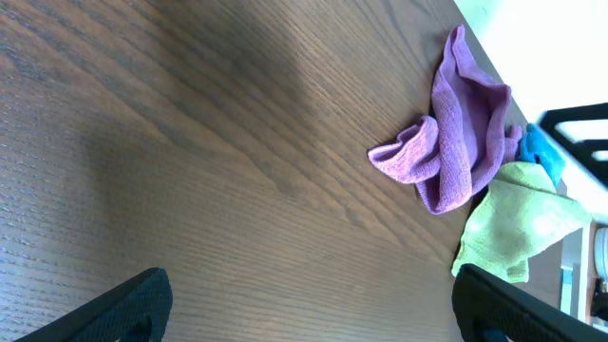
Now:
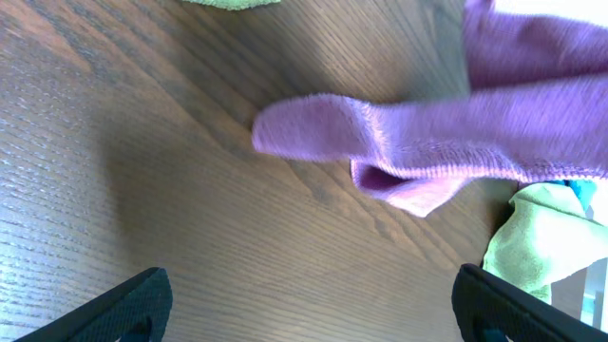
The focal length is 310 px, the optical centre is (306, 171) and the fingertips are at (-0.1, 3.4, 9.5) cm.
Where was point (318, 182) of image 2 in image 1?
[282, 174]
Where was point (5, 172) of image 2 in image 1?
out of view
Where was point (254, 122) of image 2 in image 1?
[208, 115]
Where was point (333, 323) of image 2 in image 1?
[308, 316]
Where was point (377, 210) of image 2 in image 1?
[348, 199]
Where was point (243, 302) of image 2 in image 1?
[209, 302]
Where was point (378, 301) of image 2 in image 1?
[354, 290]
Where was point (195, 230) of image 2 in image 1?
[150, 231]
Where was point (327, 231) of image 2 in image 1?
[295, 223]
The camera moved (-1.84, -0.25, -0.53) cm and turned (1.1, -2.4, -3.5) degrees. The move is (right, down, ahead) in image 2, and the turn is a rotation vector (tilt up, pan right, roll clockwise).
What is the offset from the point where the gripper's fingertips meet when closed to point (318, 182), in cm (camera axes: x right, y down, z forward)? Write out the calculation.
Match in image 1: (282, 174)
Lens distortion: small
With the camera's turn undone = (282, 174) rotated by (-1.1, 2.4, 3.5) degrees = (295, 179)
Shift in x = 295 - 318 = -23 px
Pixels from centre = 295 - 306 = -11 px
Depth = (focal length · move right - pixels from centre · move ahead) / shift = (310 · (-1.84) - (-11) · (-0.53)) / (-23) = (-570.4 - 5.83) / (-23) = -576.23 / (-23) = 25.1 cm
Right of the camera = (x - centre x) · depth / focal length = (318 - 306) · 25.1 / 310 = 1.0 cm
Down from the camera = (y - centre y) · depth / focal length = (182 - 171) · 25.1 / 310 = 0.9 cm
From the fingertips = (right, down, depth) - fingertips = (1.0, 0.9, 25.1) - (-0.1, 3.4, 9.5) = (1.1, -2.5, 15.6) cm
If I closed now, would that point be between the fingertips? no
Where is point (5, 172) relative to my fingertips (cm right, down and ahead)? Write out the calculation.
Match in image 1: out of view, so can't triangulate
Estimated depth ≈ 13.8 cm
Right of the camera ≈ -13.6 cm
Down from the camera ≈ 0.0 cm
From the fingertips = (right, down, depth) - fingertips = (-13.6, 0.0, 13.8) - (-0.1, 3.4, 9.5) = (-13.5, -3.4, 4.3) cm
If I closed now, would that point be between the fingertips? no
